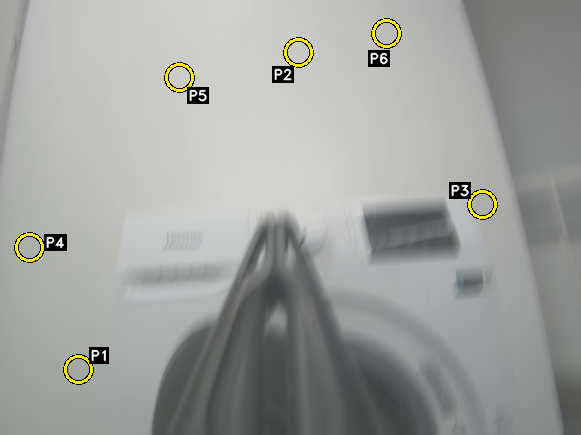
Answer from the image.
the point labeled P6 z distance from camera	130.4 centimetres
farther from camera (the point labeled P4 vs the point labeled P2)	the point labeled P2
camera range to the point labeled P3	118.4 centimetres
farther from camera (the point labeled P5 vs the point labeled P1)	the point labeled P5
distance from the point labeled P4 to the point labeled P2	126.7 centimetres
